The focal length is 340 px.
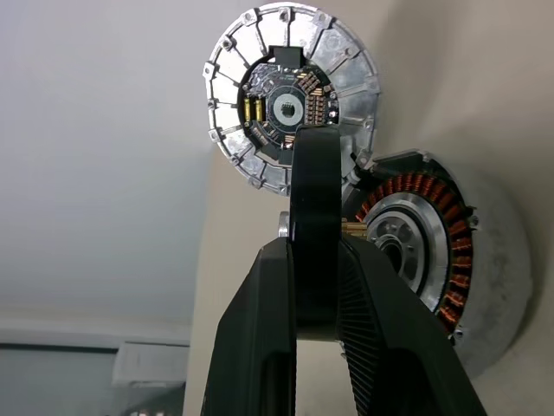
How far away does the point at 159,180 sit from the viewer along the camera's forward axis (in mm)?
773

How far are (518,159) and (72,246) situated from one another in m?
0.988

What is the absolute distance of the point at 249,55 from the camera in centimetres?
14.7

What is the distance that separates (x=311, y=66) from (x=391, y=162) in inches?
2.16

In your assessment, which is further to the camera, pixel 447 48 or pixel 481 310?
pixel 447 48

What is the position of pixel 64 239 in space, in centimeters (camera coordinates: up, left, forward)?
(-7.7, 54.1, 86.9)

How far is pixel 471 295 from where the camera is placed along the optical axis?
0.334 feet

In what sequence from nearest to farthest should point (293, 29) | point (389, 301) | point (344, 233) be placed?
point (389, 301) < point (344, 233) < point (293, 29)

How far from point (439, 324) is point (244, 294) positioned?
0.125ft

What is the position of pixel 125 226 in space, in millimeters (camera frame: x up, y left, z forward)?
(-43, 376, 855)

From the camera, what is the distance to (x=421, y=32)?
0.572 feet

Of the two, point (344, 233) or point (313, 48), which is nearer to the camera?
point (344, 233)

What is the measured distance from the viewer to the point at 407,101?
17.8 centimetres

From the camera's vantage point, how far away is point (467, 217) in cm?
10.7

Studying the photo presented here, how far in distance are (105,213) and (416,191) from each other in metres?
0.842

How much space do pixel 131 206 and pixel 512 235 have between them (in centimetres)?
82.7

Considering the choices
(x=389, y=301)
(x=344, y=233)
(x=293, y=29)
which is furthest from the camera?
(x=293, y=29)

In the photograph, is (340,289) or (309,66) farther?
(309,66)

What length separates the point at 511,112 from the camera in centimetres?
12.3

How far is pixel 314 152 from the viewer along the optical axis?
10.4 cm

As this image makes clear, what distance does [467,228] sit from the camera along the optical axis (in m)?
0.107

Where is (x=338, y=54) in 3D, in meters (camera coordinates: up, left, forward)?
(0.067, -0.028, 0.145)

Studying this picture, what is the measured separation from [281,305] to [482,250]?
2.84 inches
